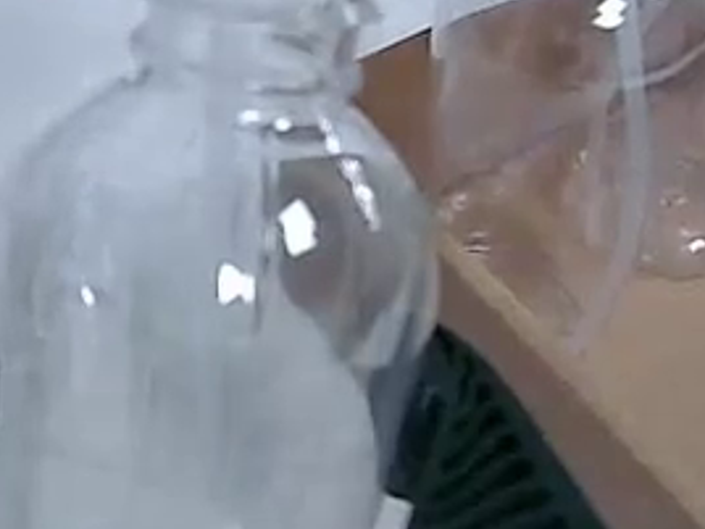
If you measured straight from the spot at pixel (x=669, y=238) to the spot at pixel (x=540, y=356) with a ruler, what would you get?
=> 10.1 centimeters
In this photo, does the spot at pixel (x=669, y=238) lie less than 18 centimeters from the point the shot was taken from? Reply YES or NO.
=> NO
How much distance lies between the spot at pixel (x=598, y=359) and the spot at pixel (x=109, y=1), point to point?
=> 15.9 centimeters
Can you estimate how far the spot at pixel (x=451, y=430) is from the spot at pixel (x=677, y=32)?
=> 8.3 centimeters
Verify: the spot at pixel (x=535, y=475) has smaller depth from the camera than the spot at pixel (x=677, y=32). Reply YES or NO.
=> YES
